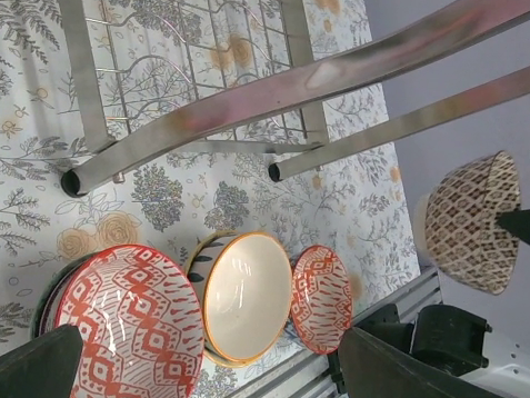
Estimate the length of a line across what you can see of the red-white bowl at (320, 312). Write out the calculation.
Actual size: about 11.8 cm
Opposite edges: (317, 352), (325, 247)
Apparent size = sqrt((325 - 317)^2 + (352 - 247)^2) = 105 px
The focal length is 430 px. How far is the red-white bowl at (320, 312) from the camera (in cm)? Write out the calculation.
Distance = focal length * actual size / apparent size = 430 * 11.8 / 105 = 48.3 cm
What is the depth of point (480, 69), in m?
0.713
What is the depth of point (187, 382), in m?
0.304
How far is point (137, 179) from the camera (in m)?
0.394
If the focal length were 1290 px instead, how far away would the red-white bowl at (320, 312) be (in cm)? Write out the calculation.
Distance = focal length * actual size / apparent size = 1290 * 11.8 / 105 = 145.0 cm
